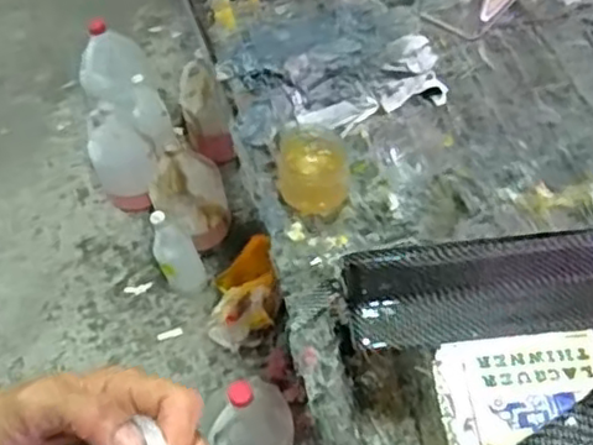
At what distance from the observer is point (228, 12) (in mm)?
1055

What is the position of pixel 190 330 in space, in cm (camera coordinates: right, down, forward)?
(-21.7, 21.9, 156.7)

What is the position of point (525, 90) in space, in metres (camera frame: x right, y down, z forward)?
(0.286, -0.165, 0.952)

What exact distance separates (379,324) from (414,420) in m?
0.123

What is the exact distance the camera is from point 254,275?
1.554 m

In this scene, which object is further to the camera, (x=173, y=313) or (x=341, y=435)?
(x=173, y=313)

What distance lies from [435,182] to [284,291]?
0.707ft

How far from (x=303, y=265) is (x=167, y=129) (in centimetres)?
100.6

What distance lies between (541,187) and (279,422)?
679mm

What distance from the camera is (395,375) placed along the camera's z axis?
74.2 centimetres

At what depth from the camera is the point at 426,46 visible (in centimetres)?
97.5

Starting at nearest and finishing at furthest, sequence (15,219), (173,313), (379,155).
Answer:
(379,155) → (173,313) → (15,219)

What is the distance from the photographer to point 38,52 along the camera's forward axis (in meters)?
2.109

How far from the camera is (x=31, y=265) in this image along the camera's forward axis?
5.686 ft

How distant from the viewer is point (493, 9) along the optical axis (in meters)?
0.964

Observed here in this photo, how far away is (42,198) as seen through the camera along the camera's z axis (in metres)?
1.828

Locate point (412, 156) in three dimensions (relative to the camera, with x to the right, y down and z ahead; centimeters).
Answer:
(13.6, -7.8, 89.2)

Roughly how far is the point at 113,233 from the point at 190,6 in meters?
0.744

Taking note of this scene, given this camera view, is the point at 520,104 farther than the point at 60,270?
No

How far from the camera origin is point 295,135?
0.850m

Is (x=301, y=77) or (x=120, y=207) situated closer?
(x=301, y=77)

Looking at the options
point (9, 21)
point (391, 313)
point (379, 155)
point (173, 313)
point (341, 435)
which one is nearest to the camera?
point (391, 313)

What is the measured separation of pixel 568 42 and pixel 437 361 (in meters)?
0.556
